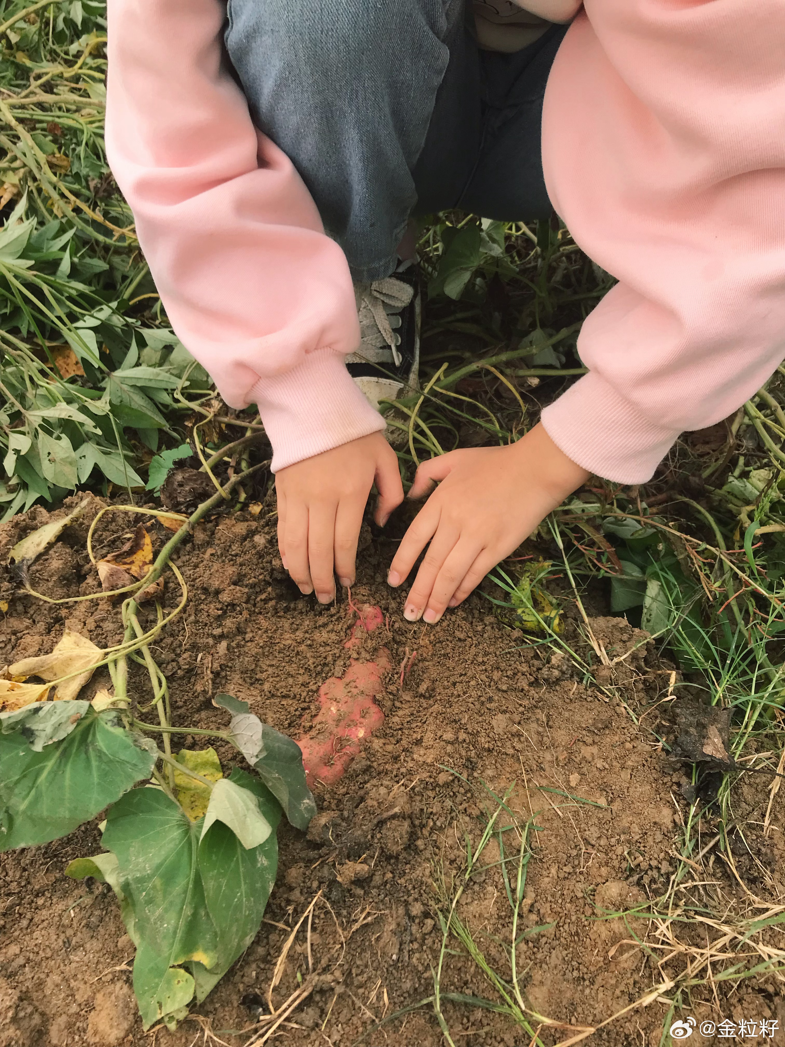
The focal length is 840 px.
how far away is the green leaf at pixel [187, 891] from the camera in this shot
The camera sees the green leaf at pixel [187, 891] at a depth of 40.5 cm.
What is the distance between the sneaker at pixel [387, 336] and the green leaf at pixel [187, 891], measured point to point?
The vector from the sneaker at pixel [387, 336] to the green leaf at pixel [187, 891] has a length of 39.1 cm.
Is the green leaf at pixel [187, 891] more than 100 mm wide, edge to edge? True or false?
False.
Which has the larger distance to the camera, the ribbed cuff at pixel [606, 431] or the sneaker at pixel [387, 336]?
In this photo, of the ribbed cuff at pixel [606, 431] and the sneaker at pixel [387, 336], the more distant one is the sneaker.
